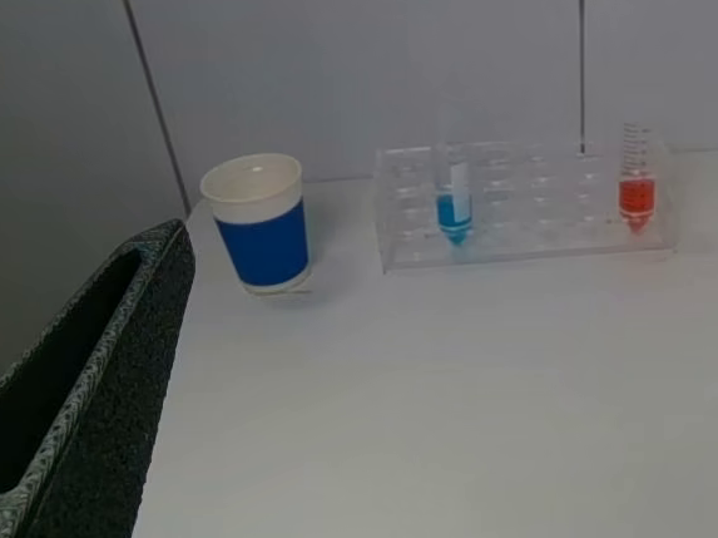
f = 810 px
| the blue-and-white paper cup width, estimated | 0.07m |
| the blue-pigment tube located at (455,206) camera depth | 0.64m |
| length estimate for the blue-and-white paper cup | 0.11m |
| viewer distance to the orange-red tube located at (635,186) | 0.66m |
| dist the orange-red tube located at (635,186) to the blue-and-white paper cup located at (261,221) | 0.30m |
